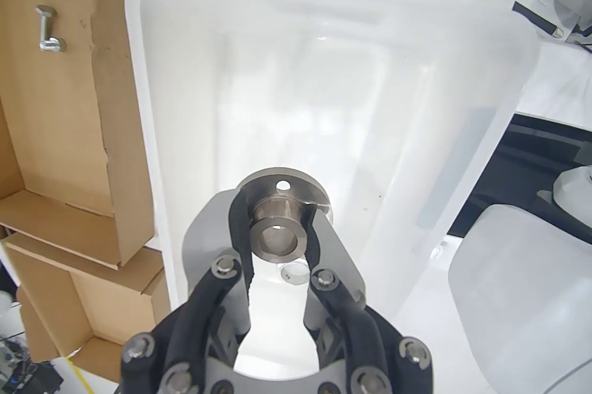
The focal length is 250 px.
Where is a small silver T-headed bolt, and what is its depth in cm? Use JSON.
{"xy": [45, 23], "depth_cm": 20.8}
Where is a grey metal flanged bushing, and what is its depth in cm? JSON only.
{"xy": [277, 237], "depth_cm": 13.0}
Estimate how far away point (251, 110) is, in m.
0.227
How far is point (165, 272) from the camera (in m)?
0.351
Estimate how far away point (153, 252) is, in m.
0.338
